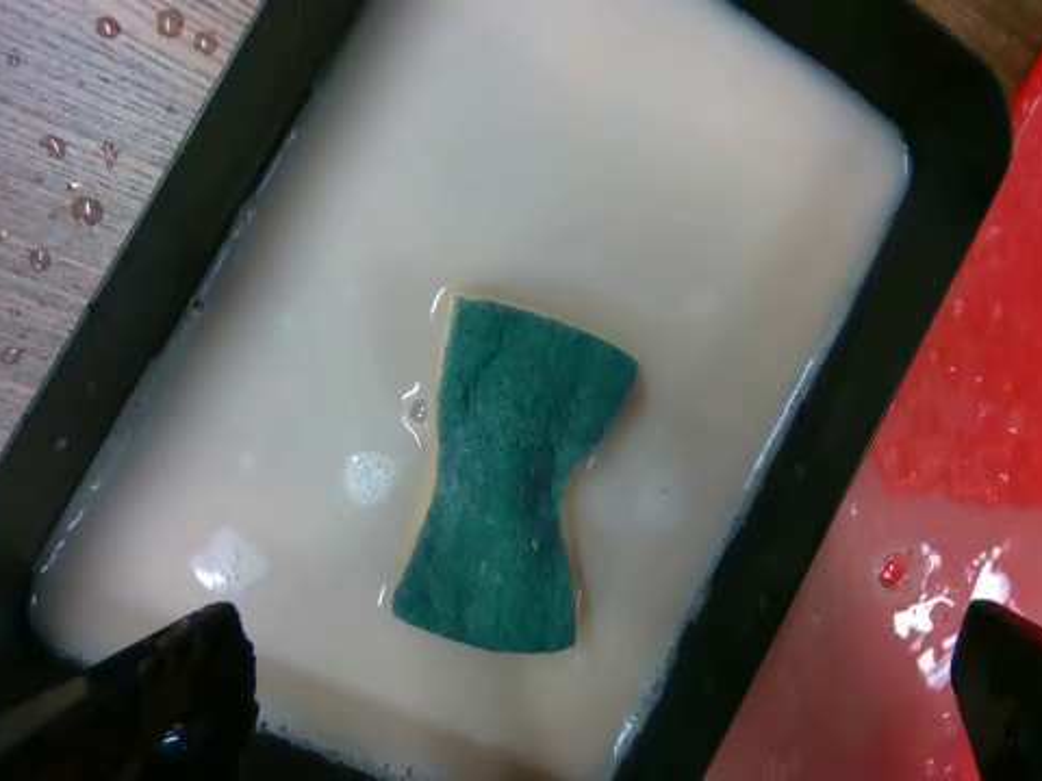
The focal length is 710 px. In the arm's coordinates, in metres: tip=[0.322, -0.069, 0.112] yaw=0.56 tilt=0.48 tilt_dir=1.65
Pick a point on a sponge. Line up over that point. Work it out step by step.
Sponge: pixel (513, 476)
Going straight down, the gripper lands at: (516, 499)
Offset right in the image ≈ -0.001 m
Offset up in the image ≈ 0.006 m
Image right, in the arm's axes = (cos(yaw), sin(yaw)) = (cos(0.56), sin(0.56)) = (0.847, 0.531)
Image up, in the arm's axes = (-sin(yaw), cos(yaw)) = (-0.531, 0.847)
Move = offset right * image right + offset up * image up = -0.001 * (0.847, 0.531) + 0.006 * (-0.531, 0.847) = (-0.004, 0.005) m
Goal = tip + move = (0.322, -0.069) + (-0.004, 0.005) = (0.318, -0.064) m
Distance to move = sqrt((-0.004)^2 + 0.005^2) = 0.006 m
Lined up already (within 0.02 m)? 0.006 < 0.02, so yes
